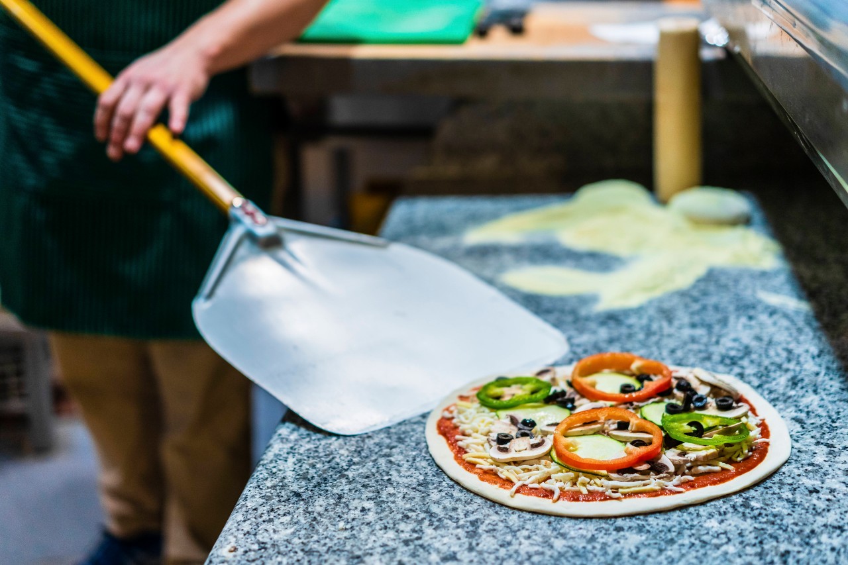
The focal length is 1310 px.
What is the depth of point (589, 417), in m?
1.083
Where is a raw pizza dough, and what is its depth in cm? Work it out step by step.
Location: (614, 504)
Endpoints: (438, 465), (787, 458)
Span in the image = √((787 − 438)² + (465 − 458)²) = 349 px
Real span ≈ 27.4 cm
Depth = focal length × real span ÷ span in the image = 1310 × 27.4 ÷ 349 = 102.8 cm
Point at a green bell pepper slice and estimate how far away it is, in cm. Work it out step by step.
Location: (708, 423)
Endpoints: (662, 423), (750, 432)
Span in the image = √((750 − 662)² + (432 − 423)²) = 88 px
Real span ≈ 7.2 cm
Depth = focal length × real span ÷ span in the image = 1310 × 7.2 ÷ 88 = 107.2 cm
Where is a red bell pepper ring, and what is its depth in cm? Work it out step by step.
Location: (629, 449)
Endpoints: (554, 440), (662, 438)
Span in the image = √((662 − 554)² + (440 − 438)²) = 108 px
Real span ≈ 8.6 cm
Depth = focal length × real span ÷ span in the image = 1310 × 8.6 ÷ 108 = 104.3 cm
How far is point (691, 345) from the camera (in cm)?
127.0
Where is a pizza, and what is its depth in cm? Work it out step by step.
Location: (606, 437)
Endpoints: (428, 440), (787, 434)
Span in the image = √((787 − 428)² + (440 − 434)²) = 359 px
Real span ≈ 29.3 cm
Depth = focal length × real span ÷ span in the image = 1310 × 29.3 ÷ 359 = 106.9 cm
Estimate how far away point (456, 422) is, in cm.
112.6
